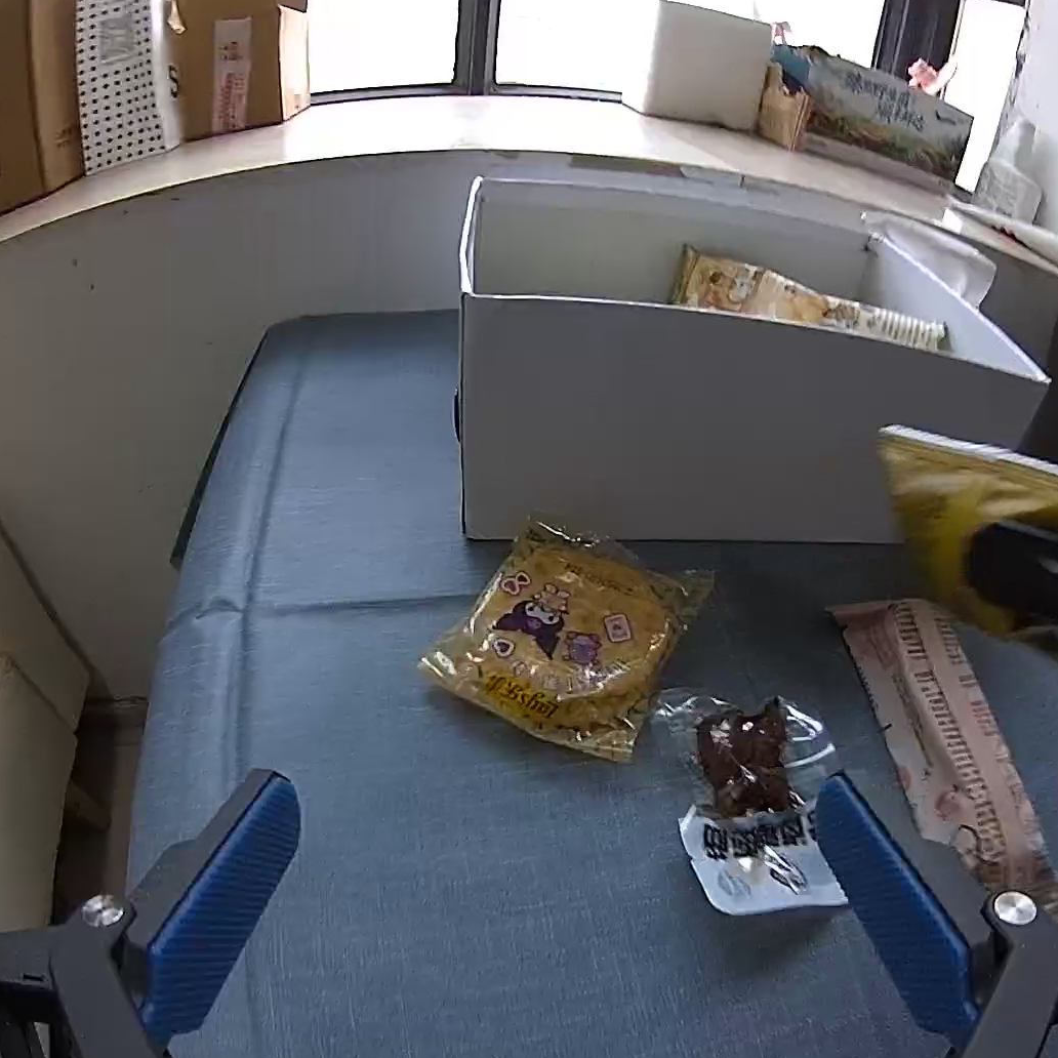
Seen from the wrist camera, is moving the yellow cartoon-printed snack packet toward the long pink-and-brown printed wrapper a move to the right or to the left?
right
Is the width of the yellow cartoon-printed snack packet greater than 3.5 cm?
yes
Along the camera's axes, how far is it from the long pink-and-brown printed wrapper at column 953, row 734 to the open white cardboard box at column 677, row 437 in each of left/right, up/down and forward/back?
10.9 cm left; 12.0 cm up; 3.8 cm forward
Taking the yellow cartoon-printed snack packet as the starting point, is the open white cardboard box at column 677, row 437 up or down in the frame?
up
